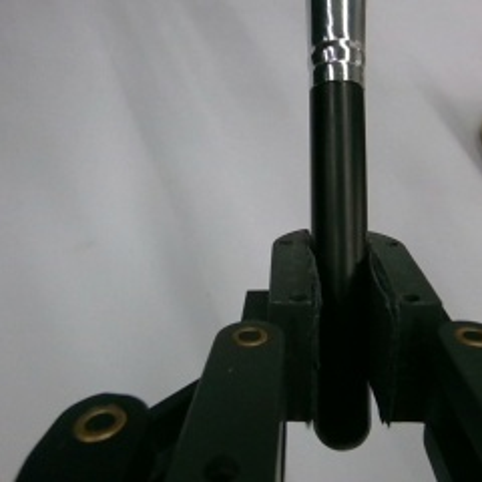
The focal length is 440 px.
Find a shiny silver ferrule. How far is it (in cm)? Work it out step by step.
Location: (346, 49)
Edges: (310, 43), (364, 43)
Size in pixels = 364 - 310 = 54 px
Real size ~ 1.0 cm
Depth = focal length * real size / size in pixels = 440 * 1.0 / 54 = 8.1 cm
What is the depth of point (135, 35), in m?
0.232
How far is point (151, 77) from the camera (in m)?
0.223
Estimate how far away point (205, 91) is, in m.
0.228
